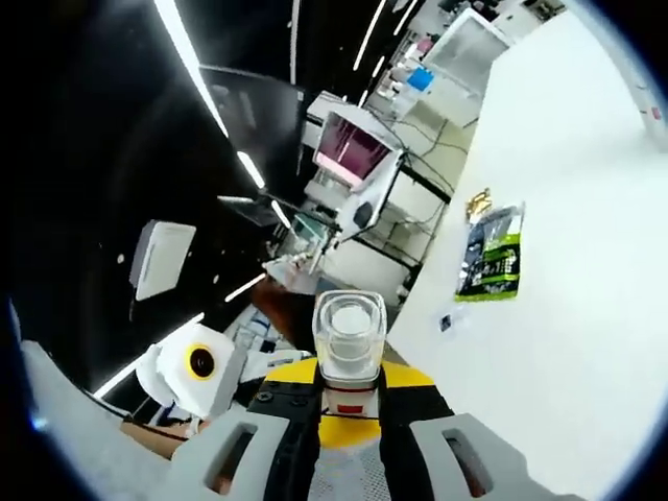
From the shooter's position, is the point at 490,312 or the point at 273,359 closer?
the point at 273,359

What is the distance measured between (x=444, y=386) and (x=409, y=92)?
3248mm

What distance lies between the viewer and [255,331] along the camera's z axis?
4.904 metres

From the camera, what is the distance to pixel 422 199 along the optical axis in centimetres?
190.5

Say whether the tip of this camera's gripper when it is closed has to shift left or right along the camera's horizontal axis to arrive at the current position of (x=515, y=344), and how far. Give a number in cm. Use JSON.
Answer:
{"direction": "right", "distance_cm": 16.2}

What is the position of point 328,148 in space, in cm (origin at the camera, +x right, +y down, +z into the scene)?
(-7.0, -40.0, 70.6)

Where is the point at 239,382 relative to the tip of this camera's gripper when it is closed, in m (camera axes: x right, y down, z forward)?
(-0.102, 0.045, 0.021)

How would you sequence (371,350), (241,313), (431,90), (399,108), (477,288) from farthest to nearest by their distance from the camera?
(241,313) → (399,108) → (431,90) → (477,288) → (371,350)

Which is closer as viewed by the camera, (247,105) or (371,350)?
(371,350)

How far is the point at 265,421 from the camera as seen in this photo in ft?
0.165

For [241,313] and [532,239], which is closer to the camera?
[532,239]

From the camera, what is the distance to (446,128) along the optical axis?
2884 mm

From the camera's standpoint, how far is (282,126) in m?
0.561

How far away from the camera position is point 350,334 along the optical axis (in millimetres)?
77

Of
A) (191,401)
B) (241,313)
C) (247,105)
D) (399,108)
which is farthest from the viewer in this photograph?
(241,313)

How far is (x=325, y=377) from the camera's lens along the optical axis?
8.8 centimetres

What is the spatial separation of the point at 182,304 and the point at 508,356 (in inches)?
173.32

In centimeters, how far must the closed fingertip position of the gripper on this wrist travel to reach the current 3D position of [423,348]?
22.9

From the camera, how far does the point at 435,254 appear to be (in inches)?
16.44

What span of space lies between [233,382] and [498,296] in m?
0.291

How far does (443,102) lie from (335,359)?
3010 mm

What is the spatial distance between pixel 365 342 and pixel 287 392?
0.035 m

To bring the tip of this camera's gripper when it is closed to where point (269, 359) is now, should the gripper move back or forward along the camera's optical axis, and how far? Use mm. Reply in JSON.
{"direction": "forward", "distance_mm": 39}

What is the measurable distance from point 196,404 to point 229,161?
3.404 metres

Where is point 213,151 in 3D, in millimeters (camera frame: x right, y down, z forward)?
(-1720, -1409, 2180)

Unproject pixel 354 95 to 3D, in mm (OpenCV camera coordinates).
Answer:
(150, -4082, 4289)

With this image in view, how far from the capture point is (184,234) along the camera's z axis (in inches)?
83.24
